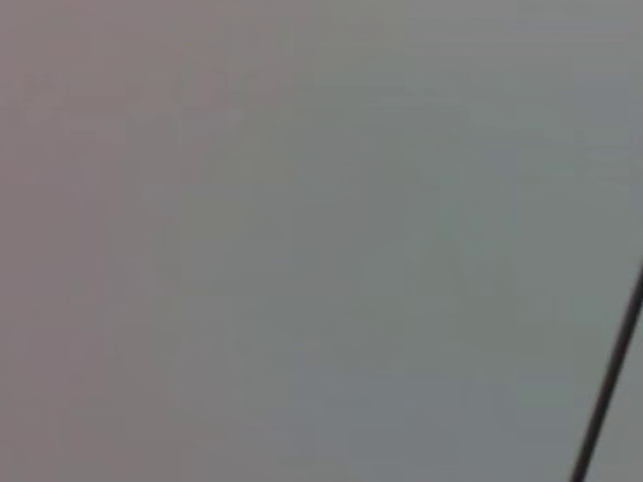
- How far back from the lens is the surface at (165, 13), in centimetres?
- 36.0 centimetres
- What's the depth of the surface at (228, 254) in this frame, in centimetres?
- 34.2 centimetres
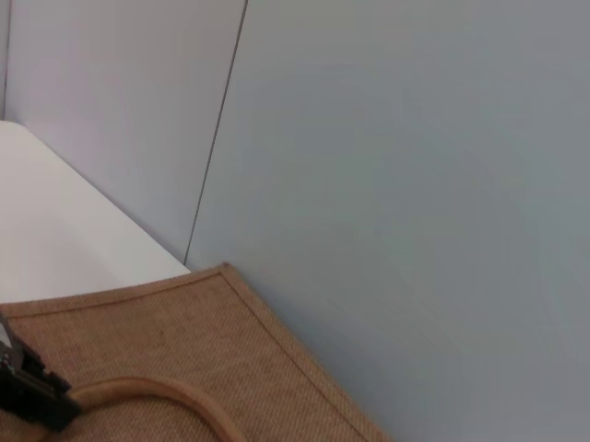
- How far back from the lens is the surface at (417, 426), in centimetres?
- 41.5 centimetres
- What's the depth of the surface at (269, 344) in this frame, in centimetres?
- 44.8 centimetres
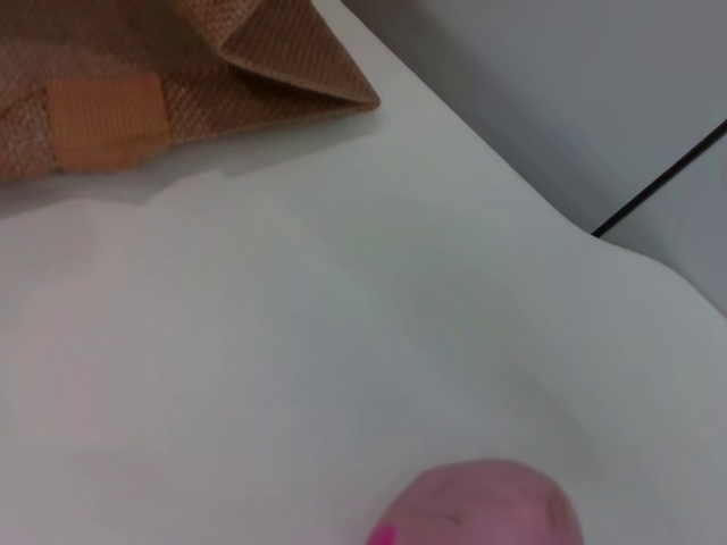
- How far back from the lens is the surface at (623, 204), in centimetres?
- 33.6 centimetres
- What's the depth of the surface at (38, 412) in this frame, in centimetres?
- 20.0 centimetres
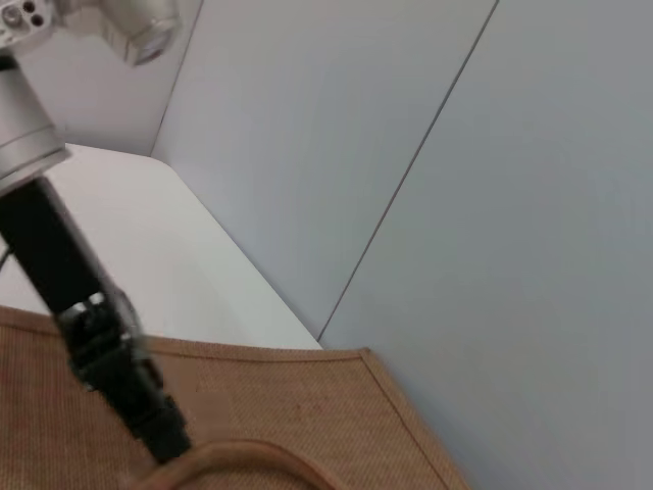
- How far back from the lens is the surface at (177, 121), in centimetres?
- 83.5 centimetres
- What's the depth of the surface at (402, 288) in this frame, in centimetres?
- 51.2 centimetres
